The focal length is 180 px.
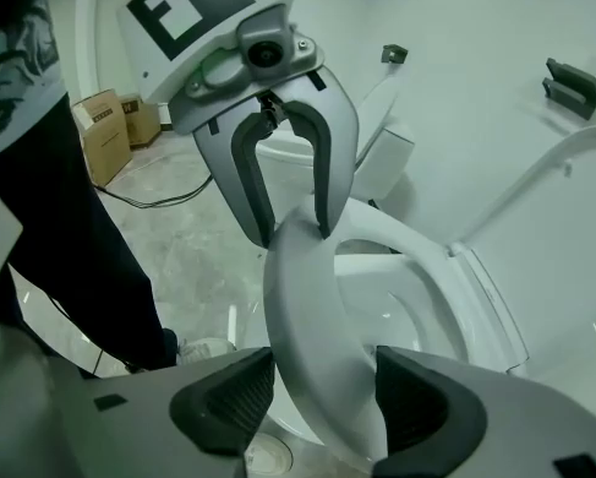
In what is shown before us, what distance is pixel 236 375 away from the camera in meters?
0.067

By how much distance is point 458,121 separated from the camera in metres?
0.553

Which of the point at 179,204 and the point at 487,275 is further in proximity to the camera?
the point at 179,204

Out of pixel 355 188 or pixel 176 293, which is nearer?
pixel 176 293

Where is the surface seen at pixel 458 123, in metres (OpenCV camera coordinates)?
(0.657, -0.522, 0.555)

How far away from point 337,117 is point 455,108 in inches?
36.95

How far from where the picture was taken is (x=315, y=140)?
12.2 centimetres

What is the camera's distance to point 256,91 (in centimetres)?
10.1

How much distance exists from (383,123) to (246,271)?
811 mm

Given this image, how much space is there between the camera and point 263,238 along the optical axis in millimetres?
136

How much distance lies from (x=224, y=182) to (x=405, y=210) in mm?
1022

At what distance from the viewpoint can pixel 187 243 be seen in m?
0.835

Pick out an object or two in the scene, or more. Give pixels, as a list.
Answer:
- bowl (415,302)
- white seat ring (317,338)
- floor drain (267,455)

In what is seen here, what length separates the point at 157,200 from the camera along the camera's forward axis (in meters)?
1.011

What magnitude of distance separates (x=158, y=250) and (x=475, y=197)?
53.63 inches

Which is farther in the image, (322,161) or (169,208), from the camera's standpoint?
(169,208)

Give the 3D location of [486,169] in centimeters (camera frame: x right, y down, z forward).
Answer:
(67.1, -27.8, 45.7)

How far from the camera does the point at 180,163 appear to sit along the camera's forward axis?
4.375ft
